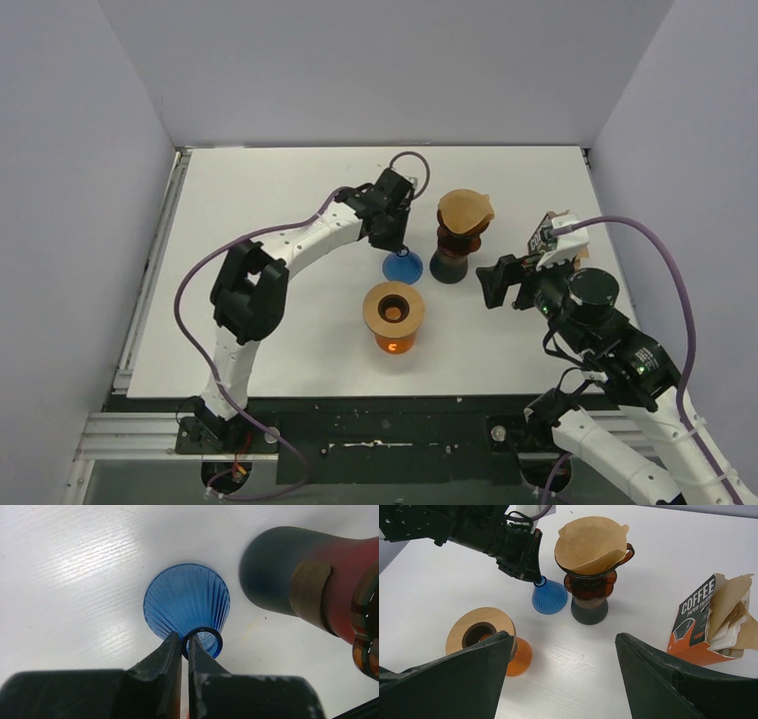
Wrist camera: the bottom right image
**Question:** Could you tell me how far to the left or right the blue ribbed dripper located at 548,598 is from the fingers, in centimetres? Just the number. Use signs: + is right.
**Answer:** -4.2

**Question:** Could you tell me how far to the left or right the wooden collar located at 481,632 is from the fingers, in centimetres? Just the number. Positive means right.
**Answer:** -15.0

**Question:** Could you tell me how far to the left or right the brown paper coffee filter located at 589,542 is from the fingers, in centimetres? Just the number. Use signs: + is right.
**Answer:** 3.9

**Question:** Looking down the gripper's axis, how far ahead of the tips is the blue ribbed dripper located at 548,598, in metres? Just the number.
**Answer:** 0.241

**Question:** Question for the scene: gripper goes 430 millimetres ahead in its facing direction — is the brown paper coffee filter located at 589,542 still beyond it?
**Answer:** No.

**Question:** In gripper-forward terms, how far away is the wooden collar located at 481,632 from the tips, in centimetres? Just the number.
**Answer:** 10.7

